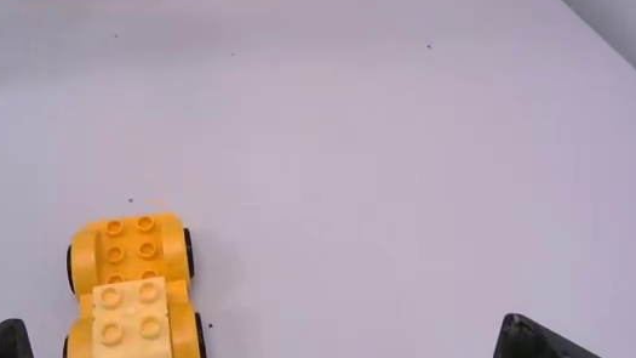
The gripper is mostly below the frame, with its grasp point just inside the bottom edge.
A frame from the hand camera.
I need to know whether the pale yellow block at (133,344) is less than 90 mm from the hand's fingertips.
No

